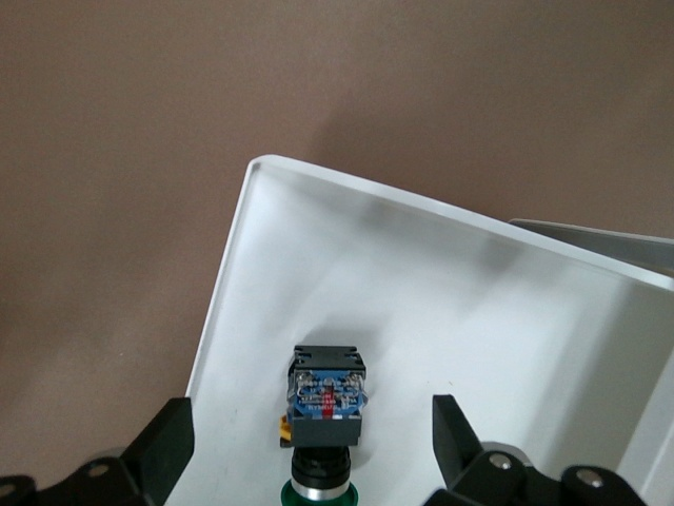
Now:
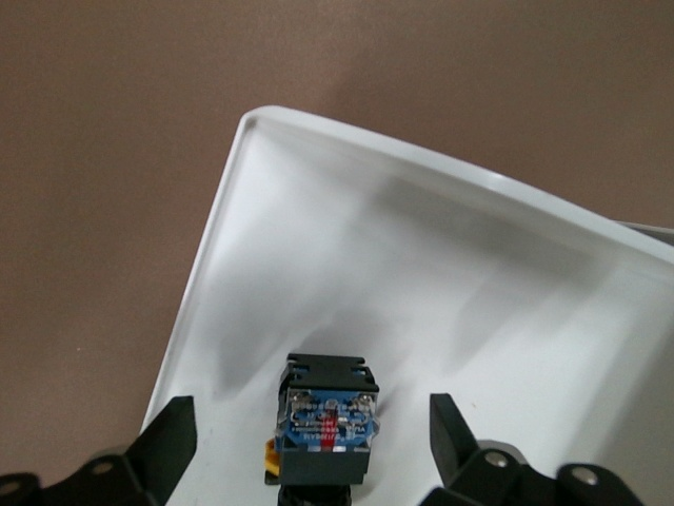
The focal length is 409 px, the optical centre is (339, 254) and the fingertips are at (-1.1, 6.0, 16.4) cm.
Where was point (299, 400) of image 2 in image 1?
[303, 379]
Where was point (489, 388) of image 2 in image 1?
[464, 369]
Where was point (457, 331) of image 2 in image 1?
[434, 322]
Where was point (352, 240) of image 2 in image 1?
[343, 252]
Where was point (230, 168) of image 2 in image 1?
[241, 203]
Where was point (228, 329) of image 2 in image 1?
[245, 328]
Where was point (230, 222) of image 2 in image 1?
[243, 246]
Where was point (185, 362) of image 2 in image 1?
[213, 358]
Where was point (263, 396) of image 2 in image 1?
[277, 379]
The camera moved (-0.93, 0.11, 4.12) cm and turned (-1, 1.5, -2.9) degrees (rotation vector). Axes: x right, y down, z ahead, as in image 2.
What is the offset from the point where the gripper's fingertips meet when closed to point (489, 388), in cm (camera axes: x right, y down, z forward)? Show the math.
Match in image 1: (464, 369)
Lens distortion: small
Corrected for the turn = (464, 369) rotated by (1, -1.5, 2.9) degrees = (446, 366)
Disparity in x = 446 - 489 = -43 px
Pixels from centre = 446 - 339 = 107 px
Depth = (focal length · move right - pixels from centre · move ahead) / disparity = (409 · (-0.93) - 107 · 4.12) / (-43) = (-380.37 - 440.84) / (-43) = -821.21 / (-43) = 19.1 cm
Right of the camera = (x - centre x) · depth / focal length = (489 - 339) · 19.1 / 409 = 7.0 cm
Down from the camera = (y - centre y) · depth / focal length = (388 - 254) · 19.1 / 409 = 6.3 cm
Offset = (right, down, depth) - fingertips = (7.0, 6.3, 19.1) - (-1.1, 6.0, 16.4) = (8.1, 0.3, 2.7) cm
Between the fingers? no
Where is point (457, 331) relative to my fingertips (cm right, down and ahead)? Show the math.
Match in image 1: (434, 322)
Lens distortion: small
Corrected for the turn = (434, 322) rotated by (1, -1.5, 2.9) degrees = (419, 319)
Disparity in x = 419 - 457 = -38 px
Pixels from centre = 419 - 339 = 80 px
Depth = (focal length · move right - pixels from centre · move ahead) / disparity = (409 · (-0.93) - 80 · 4.12) / (-38) = (-380.37 - 329.6) / (-38) = -709.97 / (-38) = 18.7 cm
Right of the camera = (x - centre x) · depth / focal length = (457 - 339) · 18.7 / 409 = 5.4 cm
Down from the camera = (y - centre y) · depth / focal length = (331 - 254) · 18.7 / 409 = 3.5 cm
Offset = (right, down, depth) - fingertips = (5.4, 3.5, 18.7) - (-1.1, 6.0, 16.4) = (6.5, -2.5, 2.3) cm
Between the fingers? no
